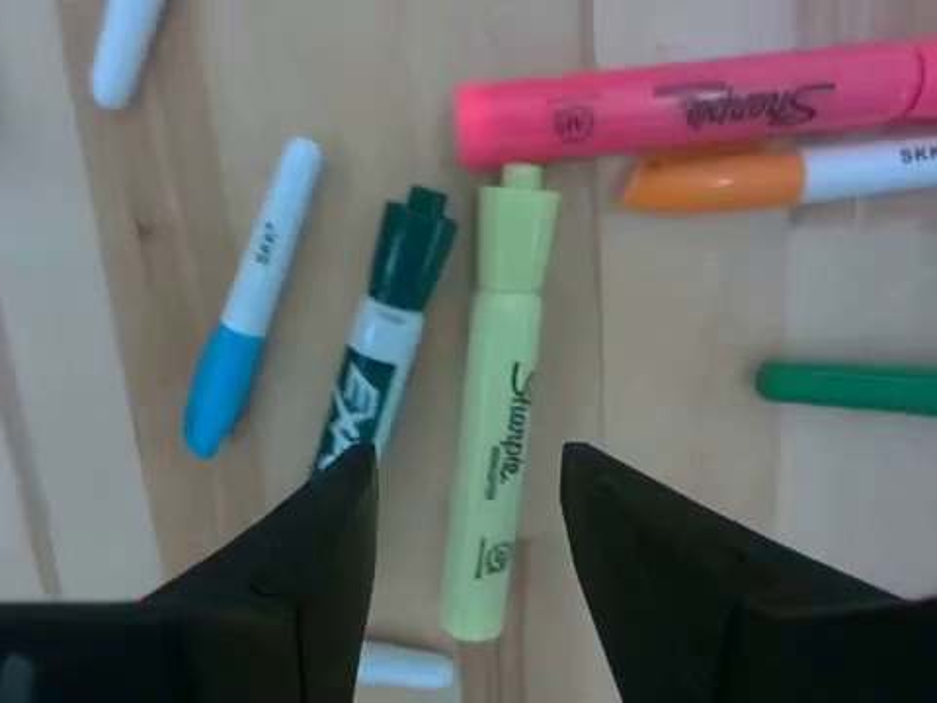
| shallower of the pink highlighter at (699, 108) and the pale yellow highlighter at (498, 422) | the pink highlighter |
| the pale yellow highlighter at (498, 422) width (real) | 0.7 inches |
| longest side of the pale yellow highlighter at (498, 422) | 4.8 inches |
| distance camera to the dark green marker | 6.1 inches |
